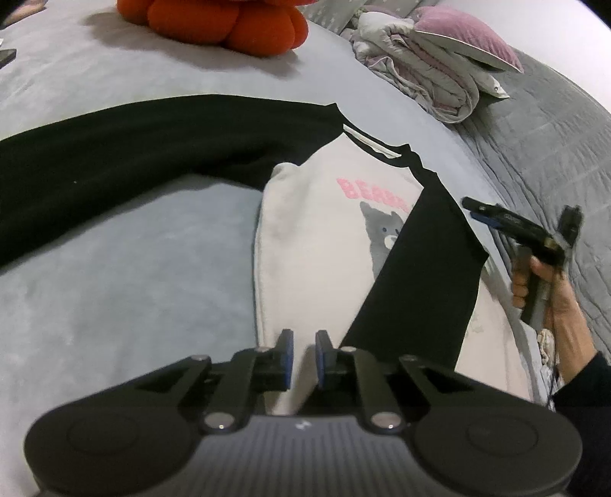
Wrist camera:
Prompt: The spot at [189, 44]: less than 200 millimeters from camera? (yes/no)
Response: no

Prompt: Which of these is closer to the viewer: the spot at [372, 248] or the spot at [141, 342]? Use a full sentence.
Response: Comparing the spot at [372, 248] with the spot at [141, 342], the nearer to the camera is the spot at [141, 342].

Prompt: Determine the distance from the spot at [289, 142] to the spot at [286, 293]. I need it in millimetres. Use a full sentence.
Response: The direct distance between the spot at [289, 142] and the spot at [286, 293] works out to 145 millimeters.

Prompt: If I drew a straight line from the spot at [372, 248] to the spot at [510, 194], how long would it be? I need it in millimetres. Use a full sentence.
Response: The spot at [372, 248] and the spot at [510, 194] are 878 millimeters apart.

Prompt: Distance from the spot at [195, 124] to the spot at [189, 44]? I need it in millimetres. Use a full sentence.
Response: The segment joining the spot at [189, 44] and the spot at [195, 124] has a length of 237 millimeters.

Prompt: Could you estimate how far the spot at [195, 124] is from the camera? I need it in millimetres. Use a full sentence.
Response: The camera is separated from the spot at [195, 124] by 194 millimeters.

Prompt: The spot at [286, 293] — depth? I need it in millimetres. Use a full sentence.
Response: From the lens, the spot at [286, 293] is about 171 millimeters away.

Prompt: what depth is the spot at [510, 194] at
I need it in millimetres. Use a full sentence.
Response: The distance between the camera and the spot at [510, 194] comes out to 770 millimeters.

